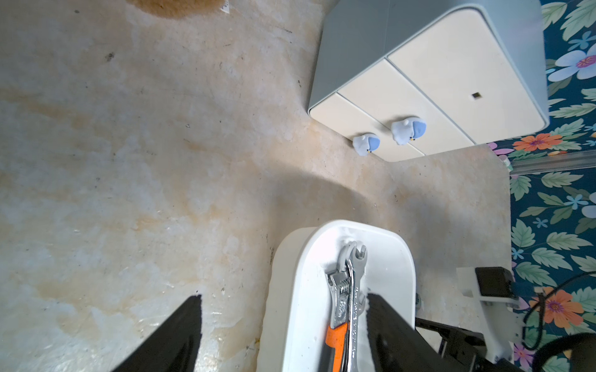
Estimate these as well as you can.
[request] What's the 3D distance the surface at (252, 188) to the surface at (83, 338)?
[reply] ~16 cm
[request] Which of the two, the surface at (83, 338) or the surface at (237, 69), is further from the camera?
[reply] The surface at (237, 69)
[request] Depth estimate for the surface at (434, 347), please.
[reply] ~31 cm
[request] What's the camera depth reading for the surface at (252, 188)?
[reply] ~21 cm
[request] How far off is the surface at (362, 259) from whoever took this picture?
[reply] ~26 cm
